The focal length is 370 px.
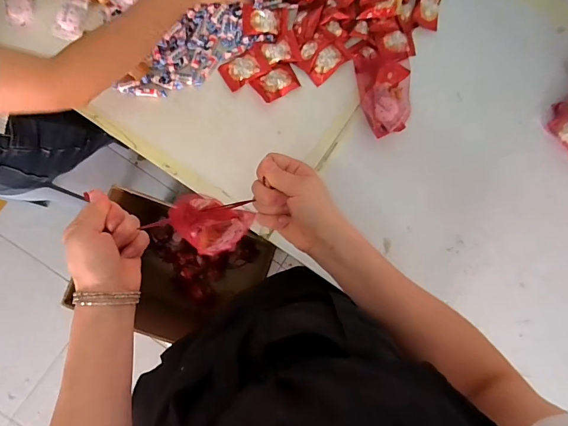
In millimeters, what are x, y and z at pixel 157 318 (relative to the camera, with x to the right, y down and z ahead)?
(-435, 364, 1276)

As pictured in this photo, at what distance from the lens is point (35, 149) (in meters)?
0.779

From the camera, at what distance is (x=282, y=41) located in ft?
2.094

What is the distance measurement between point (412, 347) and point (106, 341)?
27.8cm

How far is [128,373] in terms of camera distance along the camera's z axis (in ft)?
1.138

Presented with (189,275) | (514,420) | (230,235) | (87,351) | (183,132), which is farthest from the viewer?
(189,275)

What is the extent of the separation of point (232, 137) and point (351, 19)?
289 mm

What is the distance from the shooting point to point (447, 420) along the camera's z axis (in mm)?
215

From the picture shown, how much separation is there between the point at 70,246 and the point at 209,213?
130mm

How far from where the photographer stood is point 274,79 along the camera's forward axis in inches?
24.71

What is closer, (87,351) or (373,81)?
(87,351)

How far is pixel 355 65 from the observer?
653 mm

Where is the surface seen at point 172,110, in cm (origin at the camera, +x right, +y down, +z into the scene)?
(-18.9, -17.4, 62.7)

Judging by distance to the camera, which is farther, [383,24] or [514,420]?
[383,24]

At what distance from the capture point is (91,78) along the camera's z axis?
1.725 ft

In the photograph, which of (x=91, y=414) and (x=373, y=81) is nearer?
(x=91, y=414)

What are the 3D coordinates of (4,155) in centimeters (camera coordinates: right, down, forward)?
(-56.0, -11.6, 74.3)

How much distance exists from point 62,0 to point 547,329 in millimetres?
995

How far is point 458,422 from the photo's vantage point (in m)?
0.212

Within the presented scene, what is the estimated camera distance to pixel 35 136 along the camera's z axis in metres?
0.764

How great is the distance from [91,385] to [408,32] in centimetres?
70.3

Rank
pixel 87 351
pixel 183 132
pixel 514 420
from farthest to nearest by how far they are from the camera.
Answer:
pixel 183 132 > pixel 87 351 > pixel 514 420

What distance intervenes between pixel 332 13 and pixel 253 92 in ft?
0.626
